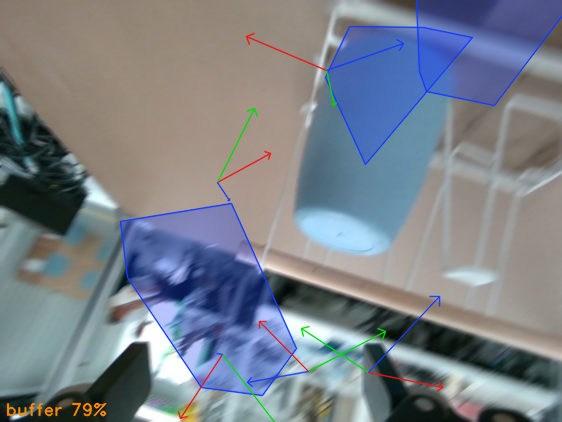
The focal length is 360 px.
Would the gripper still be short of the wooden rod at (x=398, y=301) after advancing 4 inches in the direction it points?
no
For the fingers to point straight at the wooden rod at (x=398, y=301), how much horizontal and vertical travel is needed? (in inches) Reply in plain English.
Translate 3.4 inches to the right and 0.4 inches up.
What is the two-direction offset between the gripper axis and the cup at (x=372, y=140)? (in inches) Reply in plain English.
2.1 inches to the right and 4.0 inches up, then it's aligned.
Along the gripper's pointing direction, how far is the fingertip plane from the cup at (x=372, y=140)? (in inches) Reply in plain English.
Around 0.7 inches to go.
